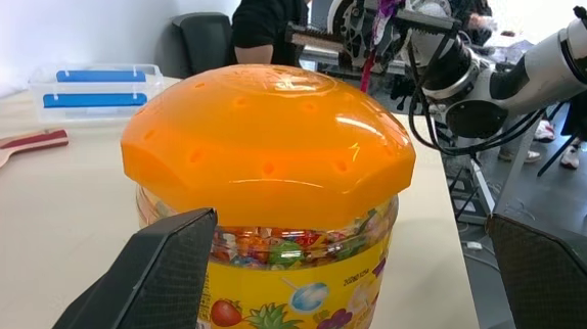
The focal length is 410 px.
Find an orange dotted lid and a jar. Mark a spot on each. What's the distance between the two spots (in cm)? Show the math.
Orange dotted lid: at (282, 147), depth ≈ 14.7 cm
Jar: at (297, 265), depth ≈ 15.6 cm
Difference across the image ≈ 4.4 cm
Depth difference = 15.6 - 14.7 = 0.9 cm
Distance = sqrt(difference across the image^2 + depth difference^2) = sqrt(4.4^2 + 0.9^2) = 4.5 cm
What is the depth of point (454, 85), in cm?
41.4
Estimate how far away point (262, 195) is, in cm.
14.0
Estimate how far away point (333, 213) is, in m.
0.145
